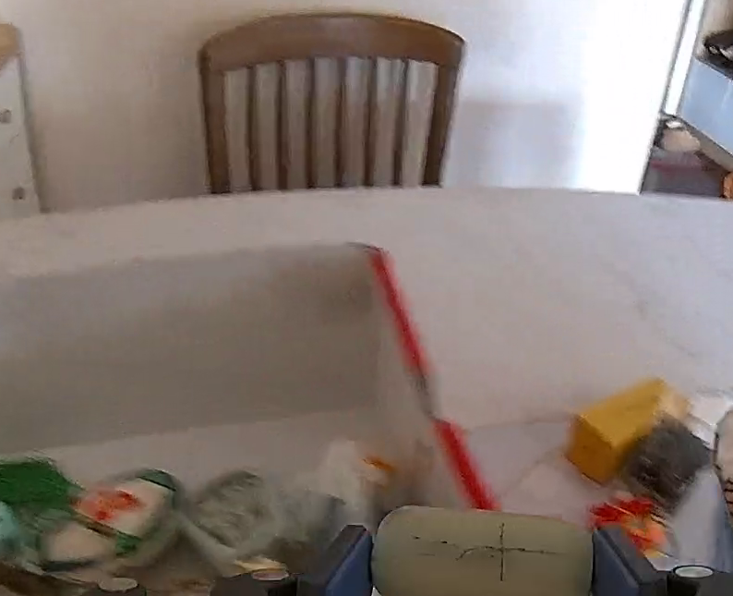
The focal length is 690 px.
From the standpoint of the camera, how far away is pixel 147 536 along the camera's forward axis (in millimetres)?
277

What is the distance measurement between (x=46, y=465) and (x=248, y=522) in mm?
142

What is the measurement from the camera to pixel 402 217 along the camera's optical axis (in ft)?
1.966

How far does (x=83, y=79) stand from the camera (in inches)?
44.65

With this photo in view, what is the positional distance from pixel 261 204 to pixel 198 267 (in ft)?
0.927

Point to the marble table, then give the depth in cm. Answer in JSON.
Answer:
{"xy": [582, 249], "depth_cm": 57.6}

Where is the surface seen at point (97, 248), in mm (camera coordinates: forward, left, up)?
(547, 226, 45)

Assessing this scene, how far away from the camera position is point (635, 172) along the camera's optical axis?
152.5 centimetres

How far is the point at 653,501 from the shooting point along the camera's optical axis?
337 millimetres

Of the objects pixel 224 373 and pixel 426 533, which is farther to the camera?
pixel 224 373

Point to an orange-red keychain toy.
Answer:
(628, 522)

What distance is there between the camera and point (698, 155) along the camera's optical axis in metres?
2.895

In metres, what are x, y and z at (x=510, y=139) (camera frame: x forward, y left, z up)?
(1.412, -0.296, 0.339)

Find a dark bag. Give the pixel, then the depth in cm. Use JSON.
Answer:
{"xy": [658, 467], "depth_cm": 33.4}

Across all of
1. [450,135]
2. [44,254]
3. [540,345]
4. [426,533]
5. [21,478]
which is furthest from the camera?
[450,135]

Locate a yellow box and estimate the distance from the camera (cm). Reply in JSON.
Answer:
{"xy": [618, 425], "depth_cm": 36.0}

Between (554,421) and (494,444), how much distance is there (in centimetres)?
4.5

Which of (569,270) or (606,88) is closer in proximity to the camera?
(569,270)

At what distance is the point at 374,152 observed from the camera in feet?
4.197

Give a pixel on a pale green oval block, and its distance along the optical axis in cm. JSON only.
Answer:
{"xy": [480, 563], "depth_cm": 14.2}

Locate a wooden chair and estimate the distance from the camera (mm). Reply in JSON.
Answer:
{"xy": [331, 101], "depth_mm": 1217}

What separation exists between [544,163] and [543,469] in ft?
3.923

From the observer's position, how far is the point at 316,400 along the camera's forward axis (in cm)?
39.3
